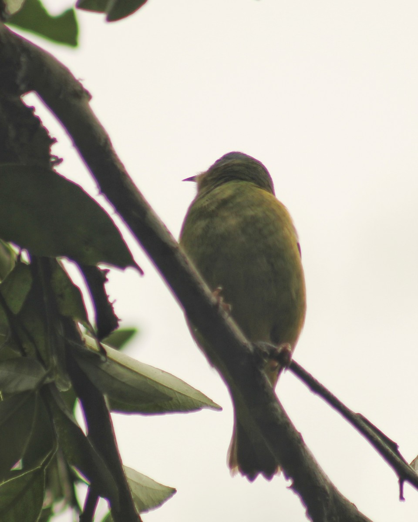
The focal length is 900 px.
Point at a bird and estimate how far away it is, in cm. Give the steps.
Pixel: (247, 272)
Edges: (234, 152), (271, 478)
Size in pixels = sqrt((271 - 234)^2 + (478 - 152)^2) = 328 px
True size ≈ 12.8 cm
Depth = focal length * true size / size in pixels = 900 * 12.8 / 328 = 35.1 cm
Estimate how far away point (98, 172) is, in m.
0.204
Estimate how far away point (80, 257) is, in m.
0.200
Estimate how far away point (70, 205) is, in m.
0.199
